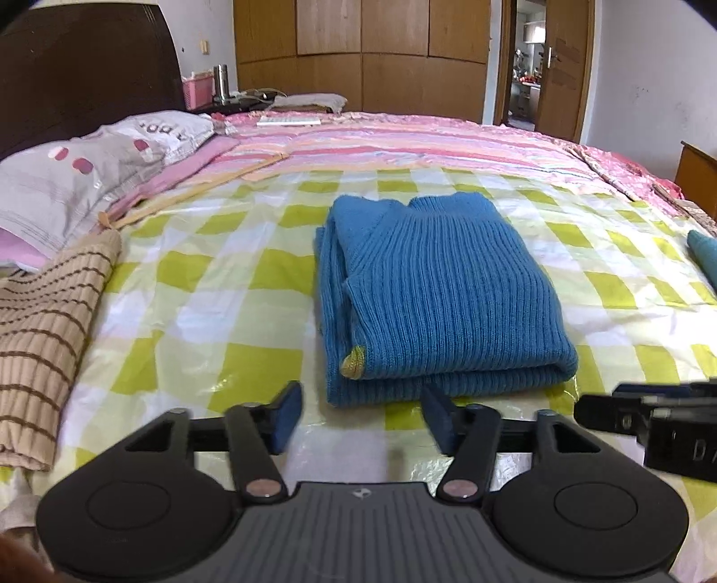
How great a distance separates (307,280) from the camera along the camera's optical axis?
27.7 centimetres

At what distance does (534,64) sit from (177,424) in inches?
216.94

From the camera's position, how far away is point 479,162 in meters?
0.604

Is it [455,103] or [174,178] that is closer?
[174,178]

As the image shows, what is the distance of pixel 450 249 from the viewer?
231 mm

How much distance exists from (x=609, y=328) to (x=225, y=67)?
1613 mm

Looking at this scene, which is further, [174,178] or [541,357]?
[174,178]

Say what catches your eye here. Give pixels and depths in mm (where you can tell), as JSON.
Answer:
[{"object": "blue sweater", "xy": [442, 287], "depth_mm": 202}, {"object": "pink striped quilt", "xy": [403, 144], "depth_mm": 695}, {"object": "grey pillow", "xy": [90, 171], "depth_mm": 349}, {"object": "tan striped knit", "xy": [45, 332]}]

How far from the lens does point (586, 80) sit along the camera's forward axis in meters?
1.921

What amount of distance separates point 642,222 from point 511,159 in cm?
34.2

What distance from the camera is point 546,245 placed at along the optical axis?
1.112ft

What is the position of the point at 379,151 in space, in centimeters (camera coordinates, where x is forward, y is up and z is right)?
(64.5, 33.4, 3.7)

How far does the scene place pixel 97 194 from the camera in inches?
14.13

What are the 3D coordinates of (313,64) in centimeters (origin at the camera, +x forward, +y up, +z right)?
(171.5, 159.0, -30.8)

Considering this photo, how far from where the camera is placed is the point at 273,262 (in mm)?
293

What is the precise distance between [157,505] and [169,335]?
209 mm

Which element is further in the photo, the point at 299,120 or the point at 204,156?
the point at 299,120

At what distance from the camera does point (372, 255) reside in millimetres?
224
